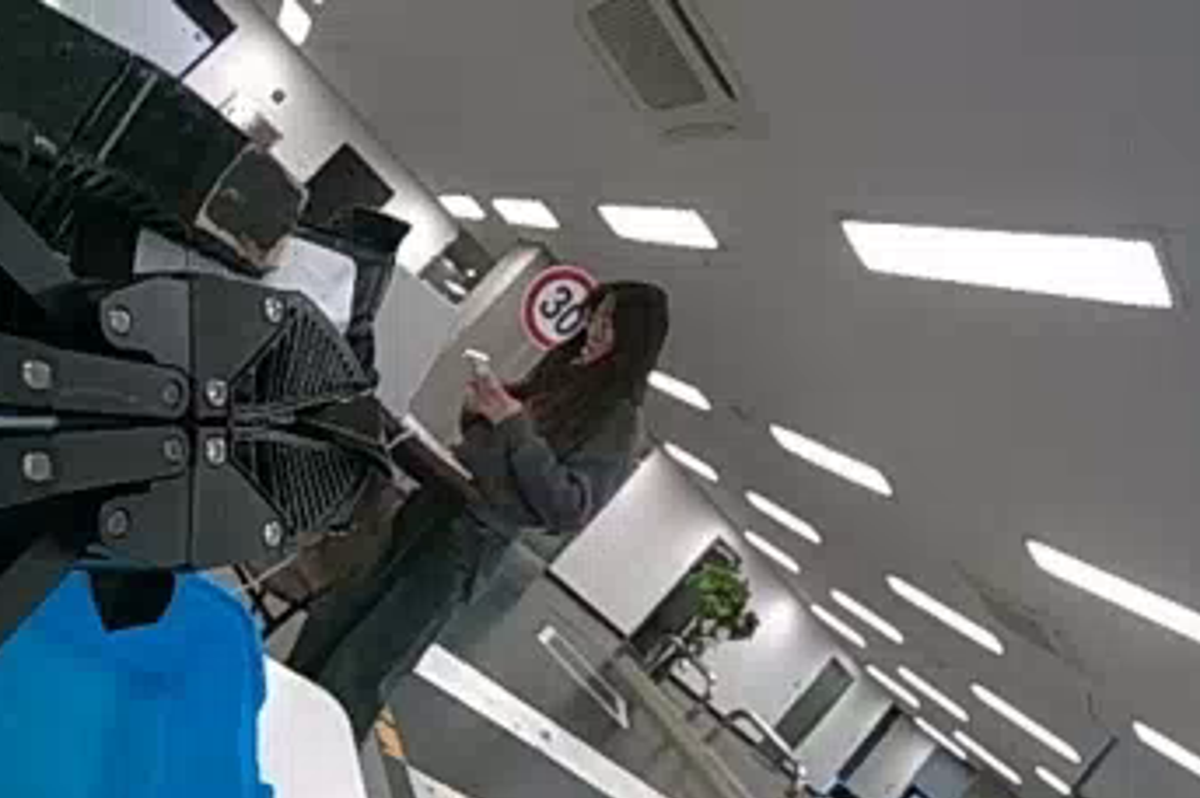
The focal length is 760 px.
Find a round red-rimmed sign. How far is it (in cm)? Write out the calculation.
Position in the image: (551, 316)
Opposite edges: (542, 344), (567, 267)
Apparent size = √((567 − 542)² + (344 − 267)²) = 81 px
Physical size ≈ 42.2 cm
Distance from the camera = focal length × physical size ÷ apparent size = 760 × 42.2 ÷ 81 = 396.0 cm
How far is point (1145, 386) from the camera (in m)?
2.615
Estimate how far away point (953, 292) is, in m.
3.023
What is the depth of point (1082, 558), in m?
3.849
